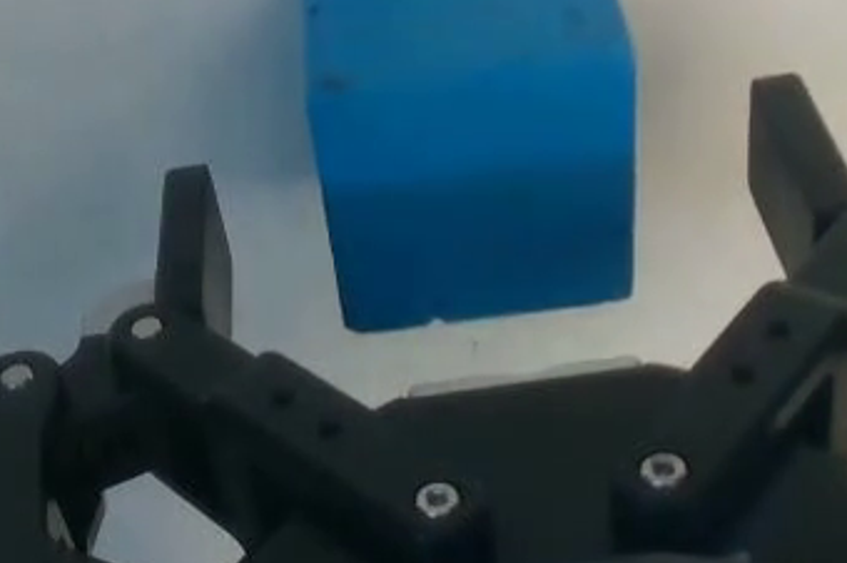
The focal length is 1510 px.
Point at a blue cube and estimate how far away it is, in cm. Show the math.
Position in the image: (469, 46)
Edges: (314, 138), (632, 97)
Apparent size = sqrt((632 - 314)^2 + (138 - 97)^2) = 321 px
True size: about 4.9 cm
Distance = focal length * true size / apparent size = 1510 * 4.9 / 321 = 23.0 cm
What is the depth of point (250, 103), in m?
0.287
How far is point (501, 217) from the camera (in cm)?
24.4
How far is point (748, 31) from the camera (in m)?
0.277
